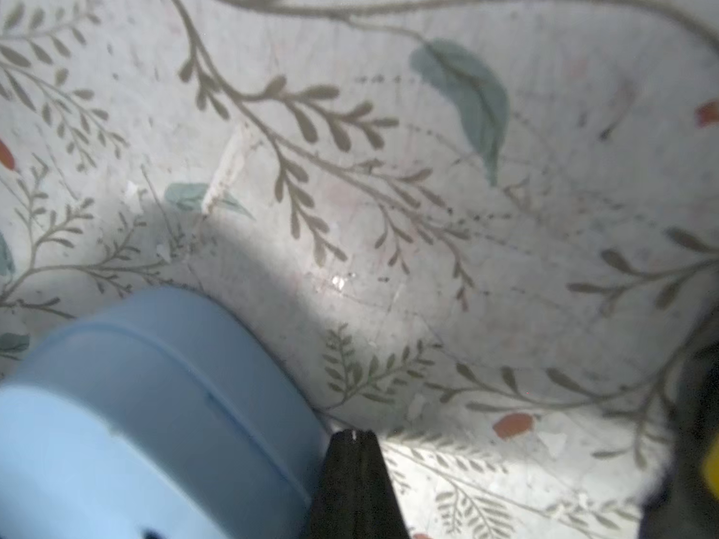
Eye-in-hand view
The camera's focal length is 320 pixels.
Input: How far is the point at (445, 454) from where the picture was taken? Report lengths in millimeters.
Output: 100
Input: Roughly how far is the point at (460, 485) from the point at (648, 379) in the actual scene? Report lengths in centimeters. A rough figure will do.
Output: 6
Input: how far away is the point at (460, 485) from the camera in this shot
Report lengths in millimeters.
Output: 104
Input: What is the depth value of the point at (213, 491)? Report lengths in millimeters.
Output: 68
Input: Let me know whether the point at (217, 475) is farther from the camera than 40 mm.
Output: Yes
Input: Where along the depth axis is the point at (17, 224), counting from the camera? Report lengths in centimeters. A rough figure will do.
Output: 10
